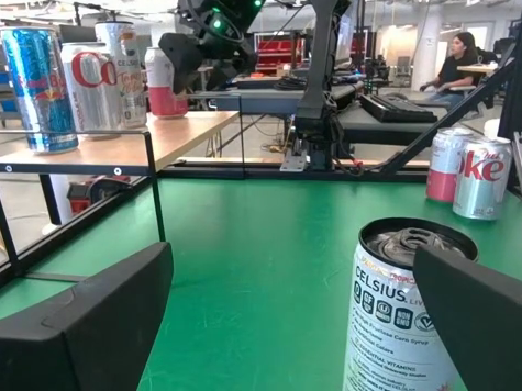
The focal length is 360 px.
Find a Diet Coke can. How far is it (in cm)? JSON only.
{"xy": [485, 166], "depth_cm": 51.7}
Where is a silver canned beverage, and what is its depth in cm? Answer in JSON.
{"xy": [89, 67], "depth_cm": 44.0}
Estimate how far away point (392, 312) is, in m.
0.159
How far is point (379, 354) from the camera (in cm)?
16.8
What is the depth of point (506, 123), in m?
0.620
